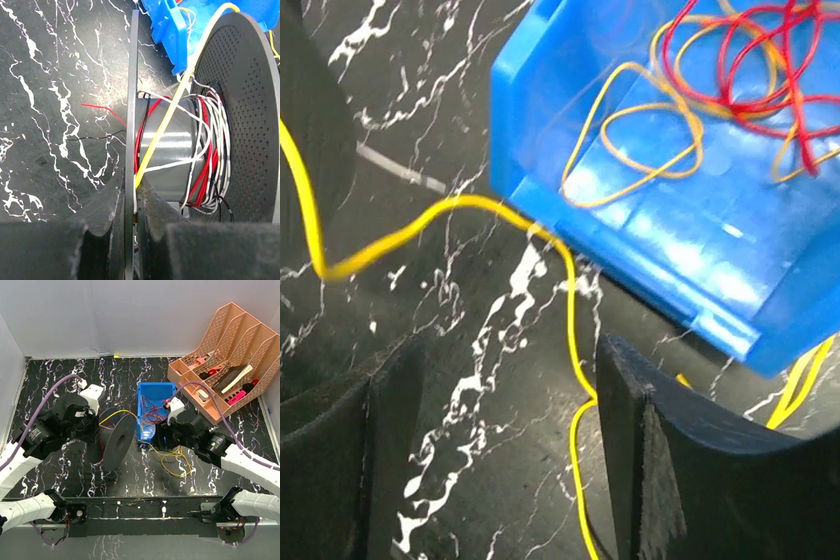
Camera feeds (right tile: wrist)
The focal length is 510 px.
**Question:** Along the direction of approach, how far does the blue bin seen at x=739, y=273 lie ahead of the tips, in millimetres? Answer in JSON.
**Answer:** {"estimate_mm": 88}

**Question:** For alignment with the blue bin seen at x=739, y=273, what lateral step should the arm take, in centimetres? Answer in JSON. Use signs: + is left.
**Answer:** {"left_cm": -11.5}

